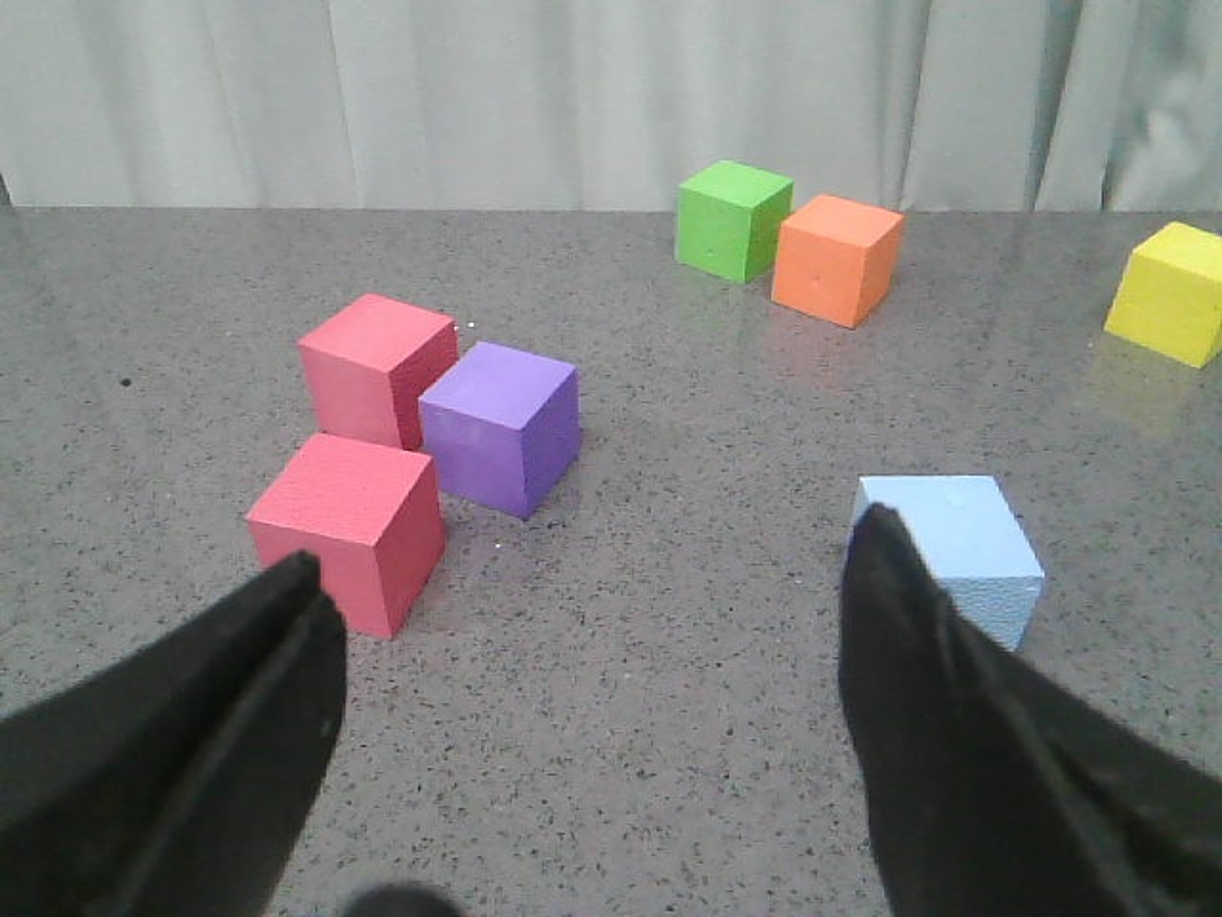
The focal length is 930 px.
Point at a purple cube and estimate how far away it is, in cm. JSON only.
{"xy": [499, 419], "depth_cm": 45.4}
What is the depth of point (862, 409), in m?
0.557
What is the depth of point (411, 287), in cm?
67.9
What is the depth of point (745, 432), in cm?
54.2
